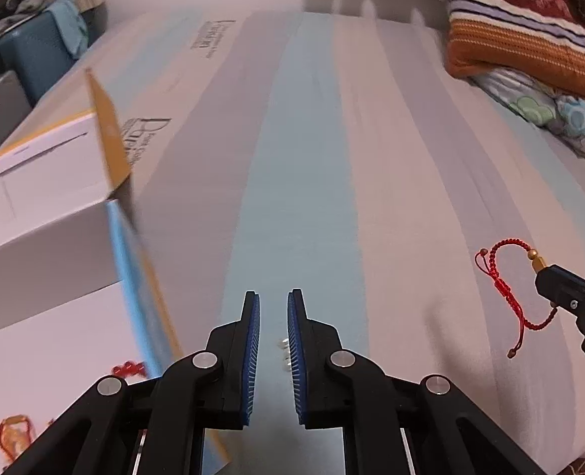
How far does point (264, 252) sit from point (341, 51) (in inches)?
26.04

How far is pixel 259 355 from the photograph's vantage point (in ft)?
0.895

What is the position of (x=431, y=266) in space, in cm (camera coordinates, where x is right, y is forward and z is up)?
(16.4, 33.6, -3.4)

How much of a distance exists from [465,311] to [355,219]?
17.5cm

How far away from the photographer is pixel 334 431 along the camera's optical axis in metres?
0.234

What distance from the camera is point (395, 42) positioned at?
778mm

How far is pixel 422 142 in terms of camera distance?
1.639ft

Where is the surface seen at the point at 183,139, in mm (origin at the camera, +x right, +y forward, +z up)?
(-181, 471, 163)

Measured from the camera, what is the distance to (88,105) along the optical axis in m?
0.556

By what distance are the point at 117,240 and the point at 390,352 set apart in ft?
0.863

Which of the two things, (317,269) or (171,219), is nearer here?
(317,269)

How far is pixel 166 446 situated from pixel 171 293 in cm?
27.9

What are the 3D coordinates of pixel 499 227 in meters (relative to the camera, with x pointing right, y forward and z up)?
(0.306, 0.381, 0.012)

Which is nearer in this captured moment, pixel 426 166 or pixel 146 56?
pixel 426 166

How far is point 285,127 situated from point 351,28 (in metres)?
0.615

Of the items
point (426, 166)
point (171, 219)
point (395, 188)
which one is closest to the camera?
point (171, 219)

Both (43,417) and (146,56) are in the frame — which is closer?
(43,417)

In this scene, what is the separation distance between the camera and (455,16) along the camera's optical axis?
597 mm

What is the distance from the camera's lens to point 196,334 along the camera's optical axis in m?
0.281

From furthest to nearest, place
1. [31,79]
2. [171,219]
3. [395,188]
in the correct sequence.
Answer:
[31,79], [395,188], [171,219]

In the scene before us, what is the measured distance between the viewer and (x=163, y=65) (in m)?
0.664

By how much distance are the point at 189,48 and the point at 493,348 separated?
0.949 meters

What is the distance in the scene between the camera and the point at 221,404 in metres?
0.064
